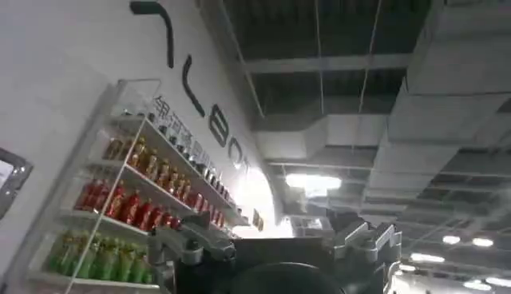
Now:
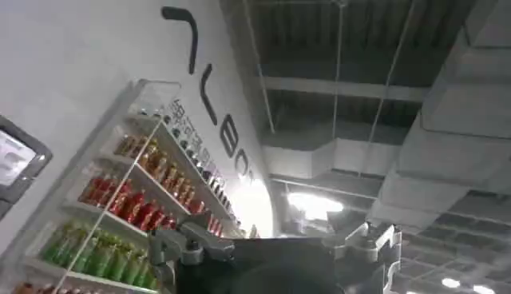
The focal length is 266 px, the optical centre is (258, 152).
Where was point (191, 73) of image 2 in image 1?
[171, 67]
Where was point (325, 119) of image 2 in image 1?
[313, 97]
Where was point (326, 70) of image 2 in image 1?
[308, 47]
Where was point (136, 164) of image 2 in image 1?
[126, 165]
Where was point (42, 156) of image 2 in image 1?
[22, 169]
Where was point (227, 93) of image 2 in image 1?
[211, 82]
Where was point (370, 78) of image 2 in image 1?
[352, 50]
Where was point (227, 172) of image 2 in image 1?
[222, 163]
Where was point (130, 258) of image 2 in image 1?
[135, 258]
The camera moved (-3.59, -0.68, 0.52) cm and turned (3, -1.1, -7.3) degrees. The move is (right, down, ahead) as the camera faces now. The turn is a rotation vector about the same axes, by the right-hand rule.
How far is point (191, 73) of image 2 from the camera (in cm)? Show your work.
In image 1: (171, 67)
Lens distortion: small
Corrected for the turn = (171, 67) rotated by (-3, 1.1, 7.3) degrees = (188, 73)
Shift in x = 188 - 191 = -3 px, too small to triangulate
Estimated depth ~ 258.7 cm
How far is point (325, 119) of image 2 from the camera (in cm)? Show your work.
In image 1: (313, 97)
Lens distortion: small
Corrected for the turn = (313, 97) rotated by (-3, 1.1, 7.3) degrees = (323, 119)
Shift in x = 323 - 325 = -2 px, too small to triangulate
Estimated depth ~ 512.9 cm
